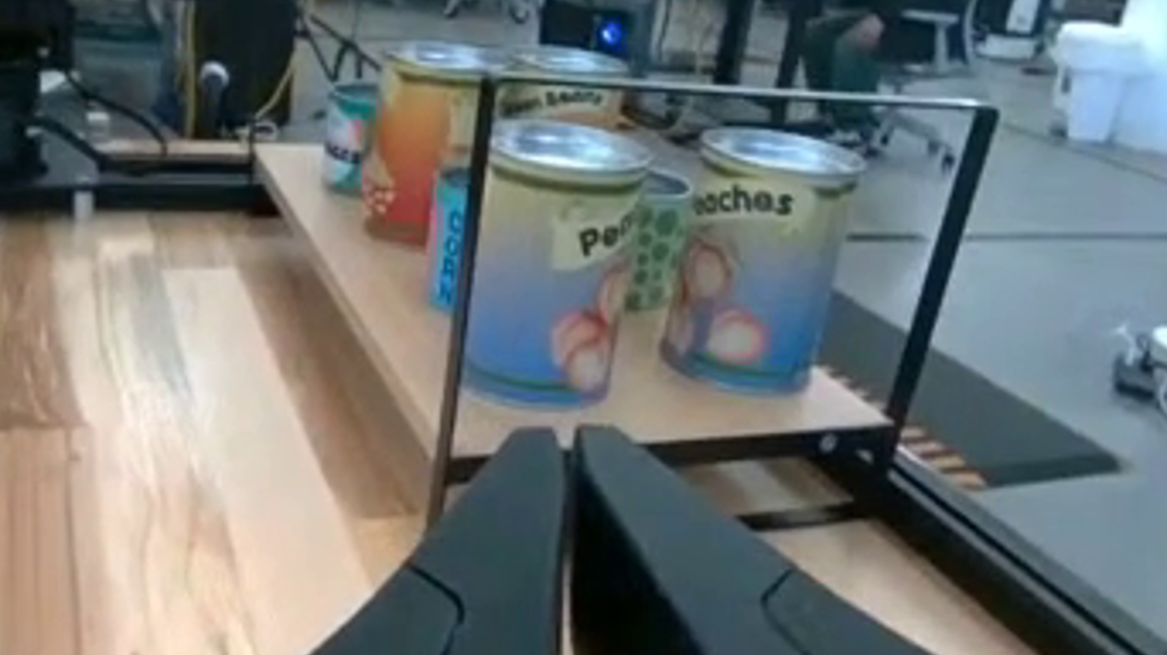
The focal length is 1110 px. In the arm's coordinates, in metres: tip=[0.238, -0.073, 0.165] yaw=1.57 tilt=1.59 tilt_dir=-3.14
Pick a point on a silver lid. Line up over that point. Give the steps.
Silver lid: pixel (752, 148)
Where the gripper would land: below the image
Error right in the image ≈ 0.118 m
Error up in the image ≈ 0.362 m
Image right, in the arm's axes = (cos(yaw), sin(yaw)) = (cos(1.57), sin(1.57)) = (0.001, 1.000)
Image up, in the arm's axes = (-sin(yaw), cos(yaw)) = (-1.000, 0.001)
Move = error right · image right + error up · image up = 0.118 · (0.001, 1.000) + 0.362 · (-1.000, 0.001) = (-0.362, 0.118) m
Target = tip + move = (0.238, -0.073) + (-0.362, 0.118) = (-0.124, 0.045) m
Length of the move = √((-0.362)² + 0.118²) = 0.381 m
Already lined up (within 0.02 m)? 0.381 ≥ 0.02, so no
